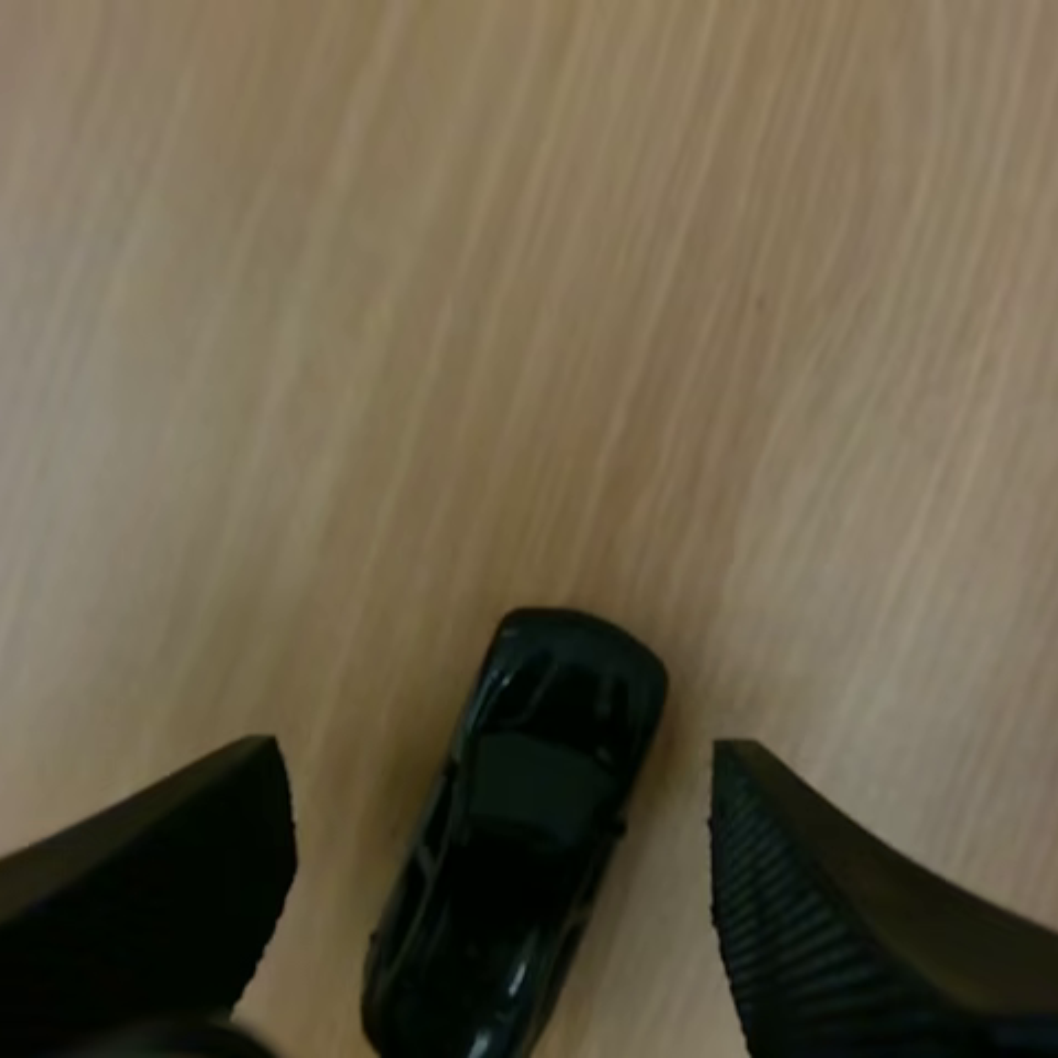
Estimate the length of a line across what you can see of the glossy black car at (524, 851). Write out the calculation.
Physical size ≈ 2.7 cm
Edges: (424, 811), (600, 882)
Size in the image = sqrt((600 - 424)^2 + (882 - 811)^2) = 190 px
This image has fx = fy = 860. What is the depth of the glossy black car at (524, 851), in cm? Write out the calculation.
Depth = focal length * physical size / size in the image = 860 * 2.7 / 190 = 12.2 cm
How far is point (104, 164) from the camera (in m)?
0.130
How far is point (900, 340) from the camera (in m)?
0.137
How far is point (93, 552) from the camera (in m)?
0.132
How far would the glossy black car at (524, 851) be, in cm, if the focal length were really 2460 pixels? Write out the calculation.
Depth = focal length * physical size / size in the image = 2460 * 2.7 / 190 = 35.0 cm
